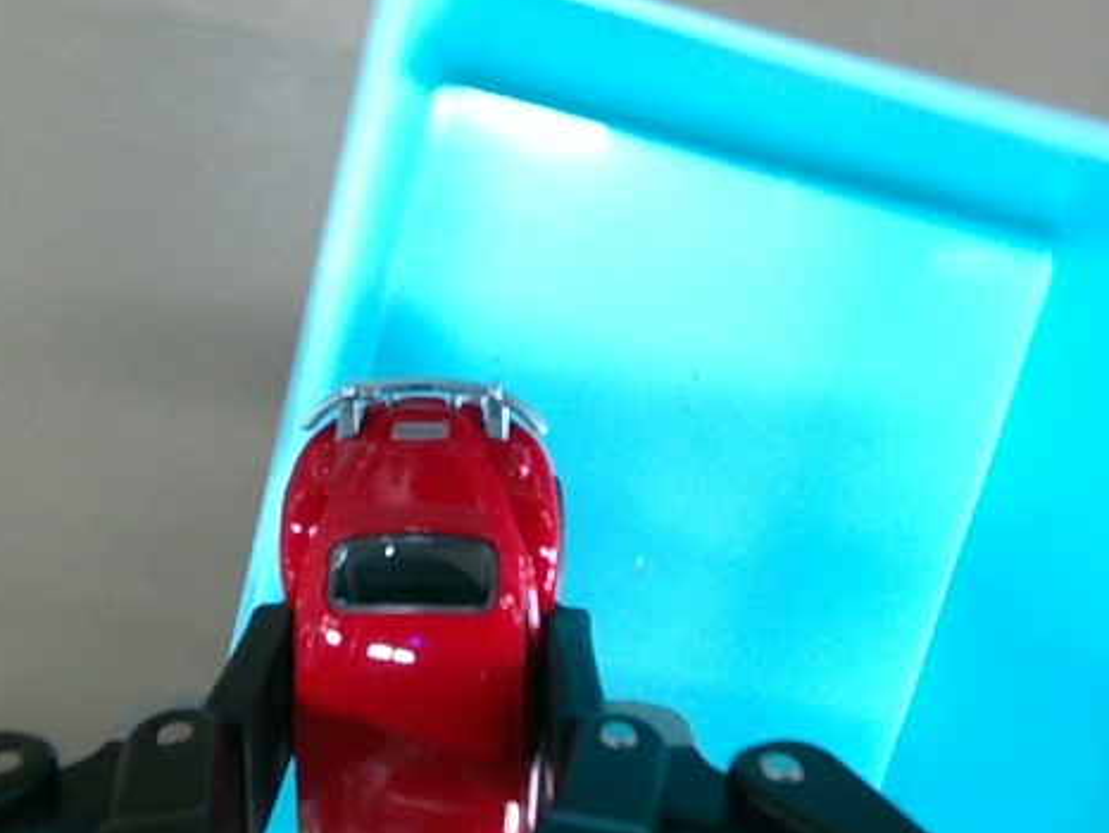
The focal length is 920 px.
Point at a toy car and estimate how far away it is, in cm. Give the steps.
Position in the image: (420, 531)
Edge pixels: (296, 637), (539, 637)
Apparent span = 539 - 296 = 243 px
Real span ≈ 3.6 cm
Depth = focal length × real span / apparent span = 920 × 3.6 / 243 = 13.6 cm
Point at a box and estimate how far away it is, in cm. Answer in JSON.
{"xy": [869, 336], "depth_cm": 31.2}
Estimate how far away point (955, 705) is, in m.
0.303
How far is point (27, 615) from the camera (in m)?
0.316
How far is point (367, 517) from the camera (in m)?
0.138
